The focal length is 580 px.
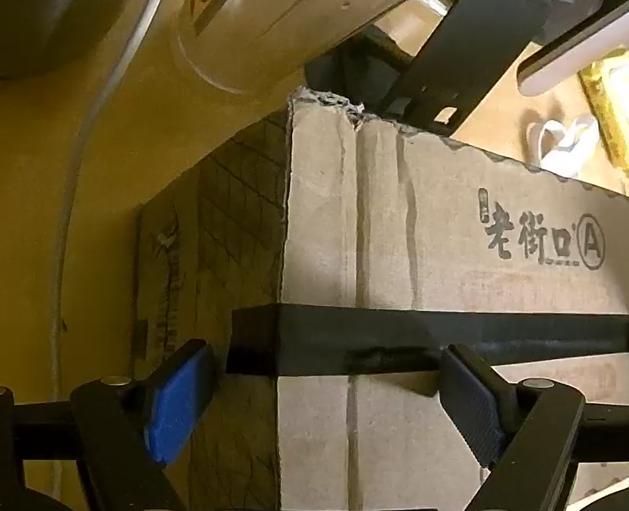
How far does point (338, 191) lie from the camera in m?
0.141

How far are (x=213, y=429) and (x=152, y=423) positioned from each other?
5.5 centimetres

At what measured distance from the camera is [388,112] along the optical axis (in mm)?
312

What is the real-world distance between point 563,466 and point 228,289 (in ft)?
0.339

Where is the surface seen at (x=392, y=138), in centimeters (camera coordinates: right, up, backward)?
(2.1, 3.1, -15.2)

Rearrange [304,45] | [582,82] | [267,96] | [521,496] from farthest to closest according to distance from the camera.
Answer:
1. [582,82]
2. [267,96]
3. [304,45]
4. [521,496]

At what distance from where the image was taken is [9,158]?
24.4 centimetres

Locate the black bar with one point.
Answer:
(445, 331)

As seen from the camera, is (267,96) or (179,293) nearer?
(179,293)

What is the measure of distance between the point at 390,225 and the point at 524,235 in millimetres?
57

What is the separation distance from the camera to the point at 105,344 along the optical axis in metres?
0.260

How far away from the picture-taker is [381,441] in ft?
0.445

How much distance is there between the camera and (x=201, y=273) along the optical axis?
0.571ft

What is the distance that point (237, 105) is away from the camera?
313 mm

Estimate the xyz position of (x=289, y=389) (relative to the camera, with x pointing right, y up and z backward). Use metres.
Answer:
(-0.006, -0.030, -0.127)

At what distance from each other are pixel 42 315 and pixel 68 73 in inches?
4.77

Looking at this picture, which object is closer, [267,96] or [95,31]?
[95,31]

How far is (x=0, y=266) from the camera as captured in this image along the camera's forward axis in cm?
23.7
